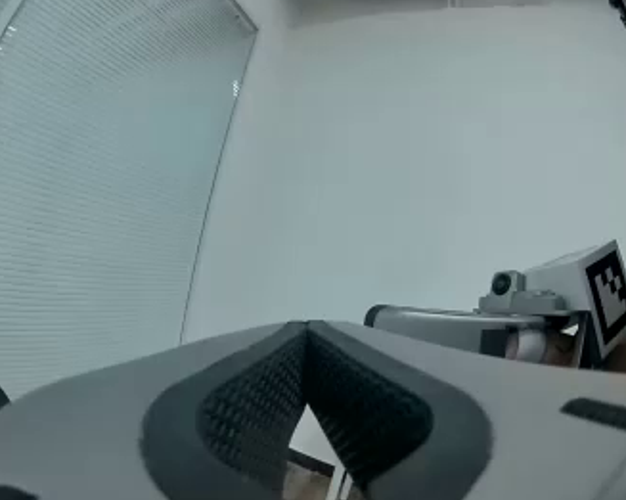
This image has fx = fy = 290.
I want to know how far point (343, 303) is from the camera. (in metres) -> 1.456 m.
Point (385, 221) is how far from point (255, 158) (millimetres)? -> 850 mm.
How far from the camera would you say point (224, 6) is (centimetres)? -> 119.0 cm.
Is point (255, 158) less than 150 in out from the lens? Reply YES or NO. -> YES.
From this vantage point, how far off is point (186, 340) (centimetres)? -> 149.9 cm.
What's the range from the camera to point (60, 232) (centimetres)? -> 82.2 cm.
